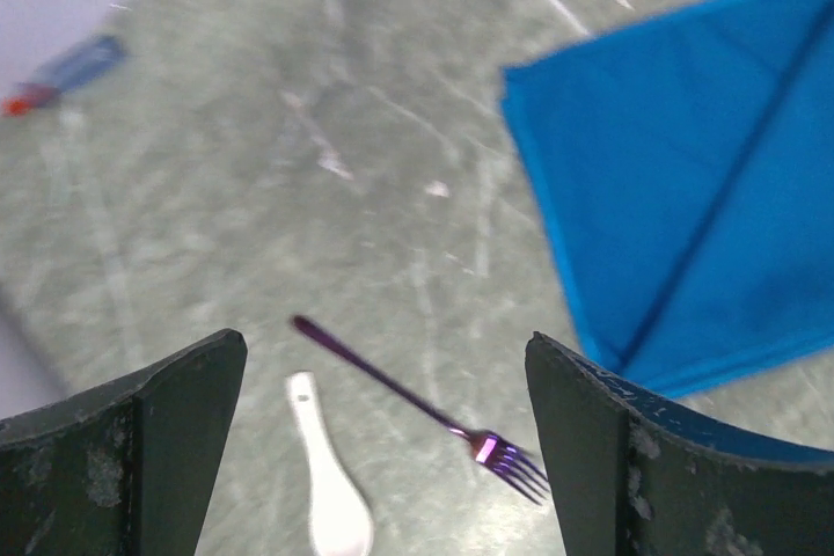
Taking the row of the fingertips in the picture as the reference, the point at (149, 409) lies below it.
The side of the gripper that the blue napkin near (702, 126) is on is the right.
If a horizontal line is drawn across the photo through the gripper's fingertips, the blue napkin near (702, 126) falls above it.
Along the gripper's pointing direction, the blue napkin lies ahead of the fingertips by 21.4 cm.
